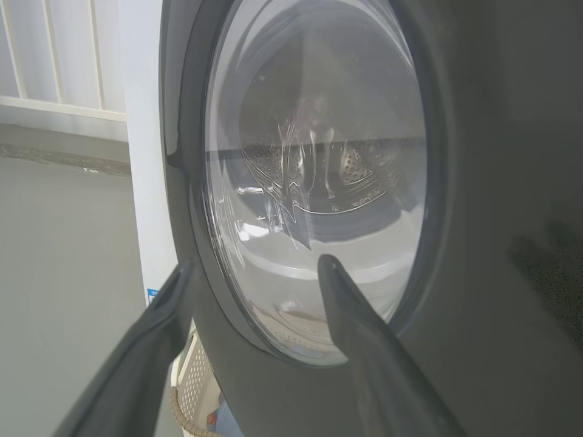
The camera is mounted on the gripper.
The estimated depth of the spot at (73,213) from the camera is 928 mm.
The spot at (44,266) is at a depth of 709 mm.
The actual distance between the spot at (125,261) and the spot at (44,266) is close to 193 mm.
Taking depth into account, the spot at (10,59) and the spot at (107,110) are 381 mm apart.
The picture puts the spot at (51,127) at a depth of 1219 mm.
